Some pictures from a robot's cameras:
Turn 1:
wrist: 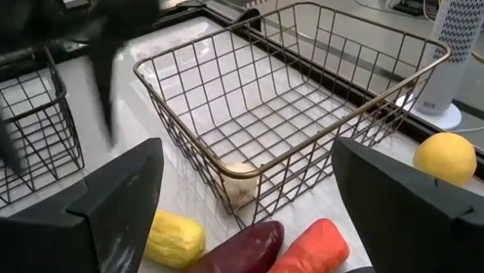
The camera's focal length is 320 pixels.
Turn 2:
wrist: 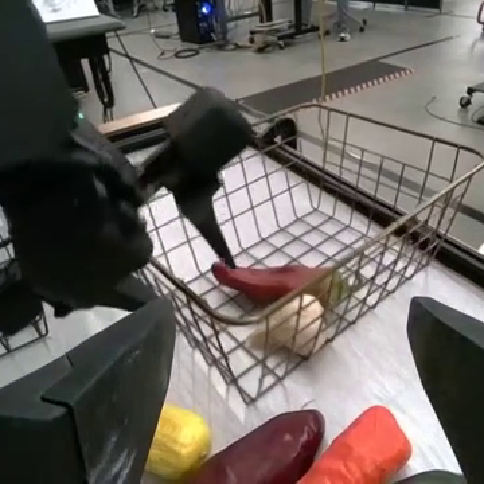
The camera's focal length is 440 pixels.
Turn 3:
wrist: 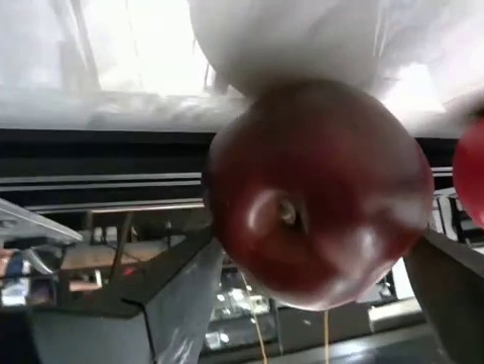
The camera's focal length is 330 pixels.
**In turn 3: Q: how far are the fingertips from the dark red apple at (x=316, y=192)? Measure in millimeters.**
32

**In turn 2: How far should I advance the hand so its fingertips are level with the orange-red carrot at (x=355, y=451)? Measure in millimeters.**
114

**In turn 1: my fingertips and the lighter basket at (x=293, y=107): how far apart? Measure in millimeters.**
387

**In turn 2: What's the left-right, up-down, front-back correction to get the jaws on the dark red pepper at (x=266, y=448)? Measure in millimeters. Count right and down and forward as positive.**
[-1, 166, 121]

